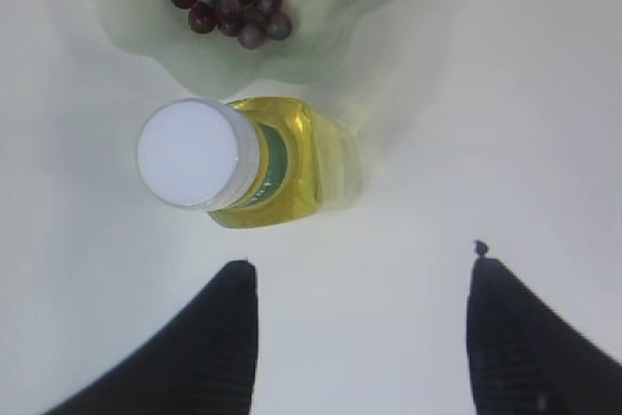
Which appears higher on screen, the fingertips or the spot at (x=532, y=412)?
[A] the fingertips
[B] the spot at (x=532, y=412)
A
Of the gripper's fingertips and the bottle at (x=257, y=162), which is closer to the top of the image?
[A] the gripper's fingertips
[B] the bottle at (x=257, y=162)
B
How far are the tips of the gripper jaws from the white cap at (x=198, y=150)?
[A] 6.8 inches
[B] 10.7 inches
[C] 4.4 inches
C
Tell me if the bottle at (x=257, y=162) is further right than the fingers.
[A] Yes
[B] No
B
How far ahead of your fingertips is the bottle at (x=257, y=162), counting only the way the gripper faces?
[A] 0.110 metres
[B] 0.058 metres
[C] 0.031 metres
A
